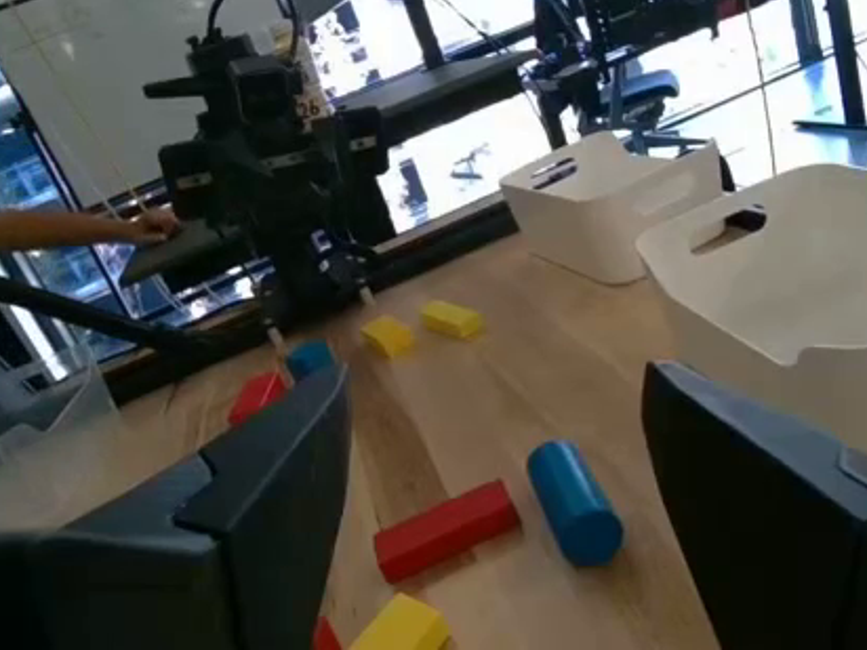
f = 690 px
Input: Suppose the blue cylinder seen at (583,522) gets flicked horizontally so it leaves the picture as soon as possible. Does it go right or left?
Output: right
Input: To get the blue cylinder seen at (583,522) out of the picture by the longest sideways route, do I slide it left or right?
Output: left
